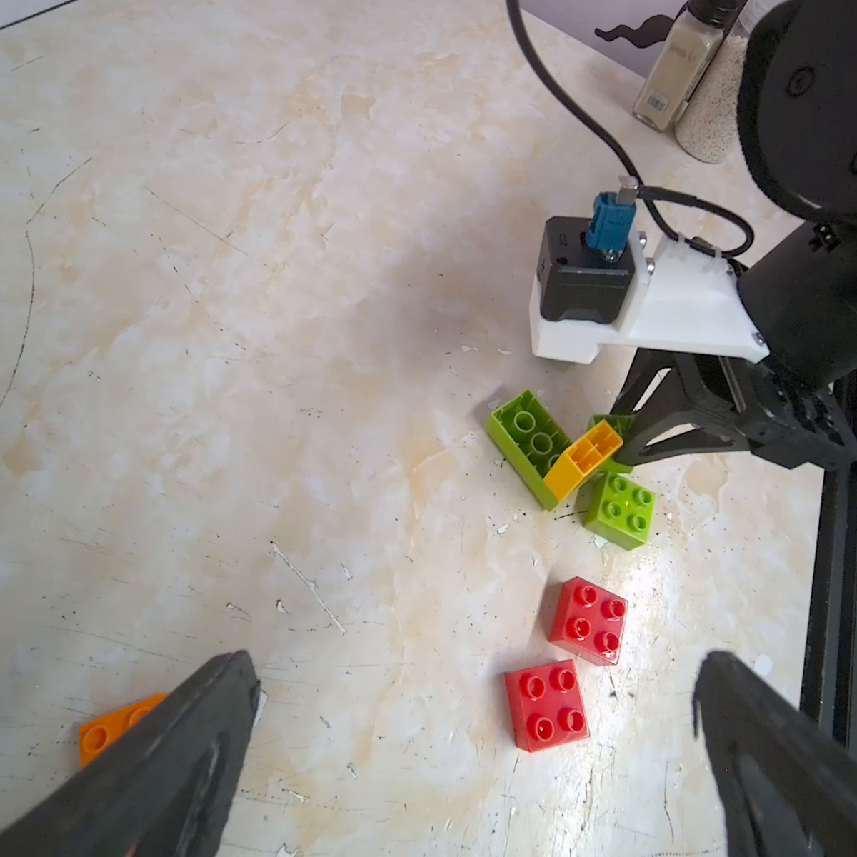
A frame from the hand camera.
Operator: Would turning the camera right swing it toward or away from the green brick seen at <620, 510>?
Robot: Toward
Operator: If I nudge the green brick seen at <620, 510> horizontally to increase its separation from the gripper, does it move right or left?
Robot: Right
